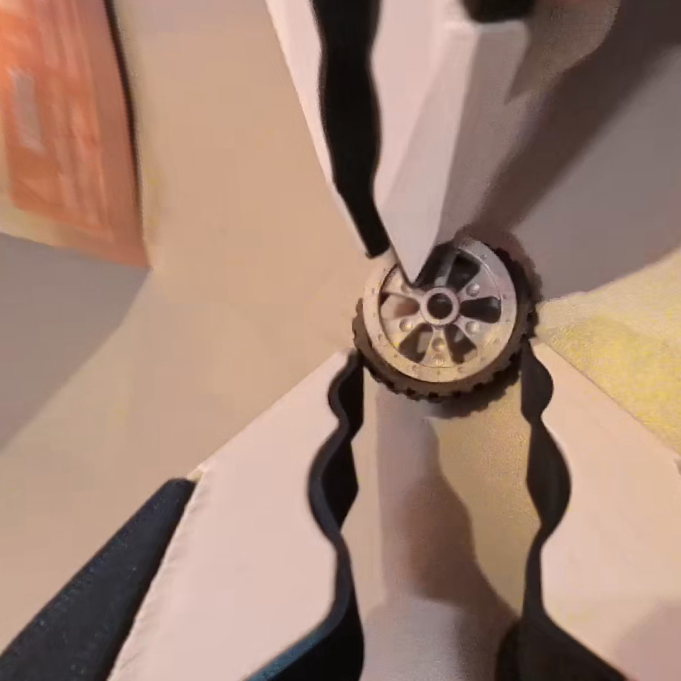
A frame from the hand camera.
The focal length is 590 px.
(1) Camera-wise, the surface at (113,378) or the surface at (549,330), which is closer?
Solution: the surface at (549,330)
(2) camera distance: the surface at (475,302) less than the surface at (628,425)? Write 1 for yes and 0 for no.
Solution: 0
(3) What depth does the camera see the surface at (240,623) at? A rough figure will do.
Solution: 7 cm
(4) what's the real distance the surface at (113,378) to the surface at (628,425)
A rough figure will do.
Solution: 18 cm
(5) From this vantage point, how far off is the surface at (213,53)? A rough figure will do.
Solution: 25 cm
(6) What's the z-distance of the surface at (96,643) from the camera? A rough figure will do.
Solution: 7 cm
(7) what's the real distance the surface at (213,53) to the surface at (475,302)
A rough figure will do.
Solution: 16 cm
